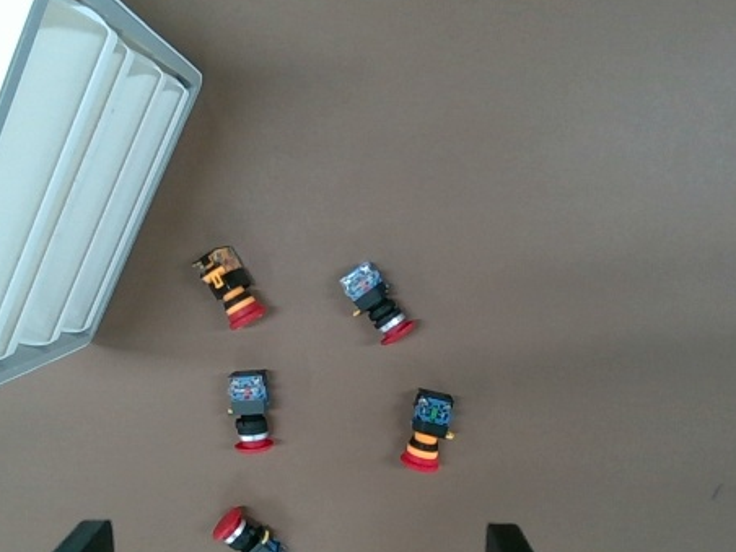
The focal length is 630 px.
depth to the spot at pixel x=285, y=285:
617 mm
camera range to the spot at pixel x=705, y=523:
641 mm
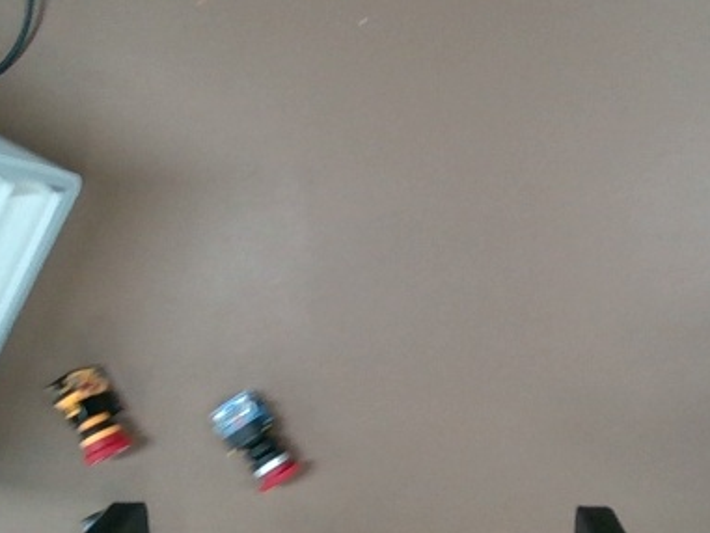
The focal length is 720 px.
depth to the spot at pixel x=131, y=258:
627 mm
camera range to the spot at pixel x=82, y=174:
634 mm
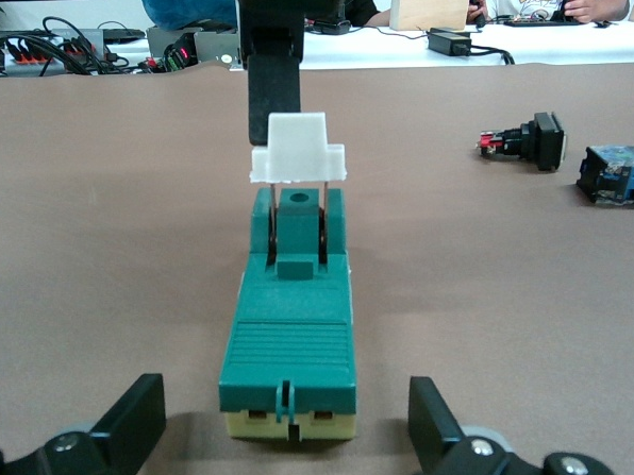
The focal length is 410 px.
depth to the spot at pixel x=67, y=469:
94 mm
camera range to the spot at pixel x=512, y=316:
191 mm
